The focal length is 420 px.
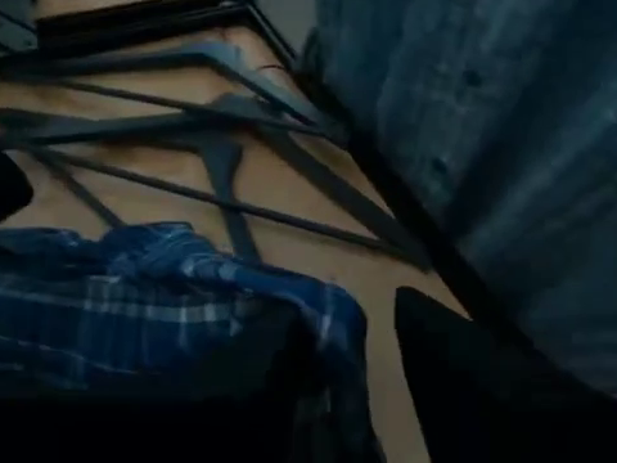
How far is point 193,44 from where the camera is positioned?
55.3cm

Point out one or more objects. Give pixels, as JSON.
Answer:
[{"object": "dark hangers", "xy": [196, 143]}]

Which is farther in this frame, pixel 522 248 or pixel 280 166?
pixel 280 166

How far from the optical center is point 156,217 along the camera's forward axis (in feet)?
1.334

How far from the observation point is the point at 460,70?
0.984 ft

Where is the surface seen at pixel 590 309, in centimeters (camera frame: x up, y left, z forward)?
(-5.3, -19.4, 28.3)

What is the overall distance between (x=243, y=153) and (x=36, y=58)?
308 millimetres

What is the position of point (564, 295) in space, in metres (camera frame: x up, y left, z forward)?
(-0.047, -0.188, 0.302)

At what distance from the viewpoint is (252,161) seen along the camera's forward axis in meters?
0.455

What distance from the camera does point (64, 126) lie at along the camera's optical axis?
0.450 meters

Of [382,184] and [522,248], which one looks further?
[382,184]

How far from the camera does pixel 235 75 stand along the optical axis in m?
0.518

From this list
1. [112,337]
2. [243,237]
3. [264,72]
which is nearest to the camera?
[112,337]

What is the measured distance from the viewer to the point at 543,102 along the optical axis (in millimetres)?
272

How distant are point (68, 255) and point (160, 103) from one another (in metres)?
0.237

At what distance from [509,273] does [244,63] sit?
0.395 meters

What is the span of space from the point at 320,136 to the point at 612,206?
0.949ft

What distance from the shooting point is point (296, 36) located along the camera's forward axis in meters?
0.542
